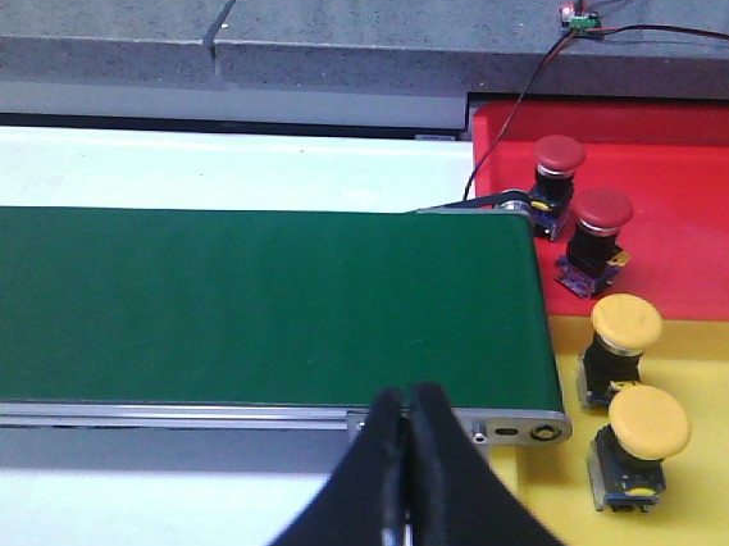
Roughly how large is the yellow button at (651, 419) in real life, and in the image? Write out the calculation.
Physical span: about 3.7 cm
Opposite edges: (617, 437), (681, 405)
Apparent span = sqrt((681 - 617)^2 + (437 - 405)^2) = 72 px
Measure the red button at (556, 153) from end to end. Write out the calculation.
Physical span: about 3.5 cm
Opposite edges: (534, 153), (584, 153)
Apparent span = 584 - 534 = 50 px
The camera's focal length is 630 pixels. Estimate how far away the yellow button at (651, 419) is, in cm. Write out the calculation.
Depth = focal length * physical span / apparent span = 630 * 3.7 / 72 = 32.4 cm
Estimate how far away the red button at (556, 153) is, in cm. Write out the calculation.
Depth = focal length * physical span / apparent span = 630 * 3.5 / 50 = 44.1 cm
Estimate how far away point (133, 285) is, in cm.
37.6
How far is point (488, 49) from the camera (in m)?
0.527
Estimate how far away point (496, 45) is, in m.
0.532
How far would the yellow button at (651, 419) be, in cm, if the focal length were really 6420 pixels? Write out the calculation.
Depth = focal length * physical span / apparent span = 6420 * 3.7 / 72 = 329.9 cm
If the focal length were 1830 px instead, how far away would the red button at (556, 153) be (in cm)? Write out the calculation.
Depth = focal length * physical span / apparent span = 1830 * 3.5 / 50 = 128.1 cm
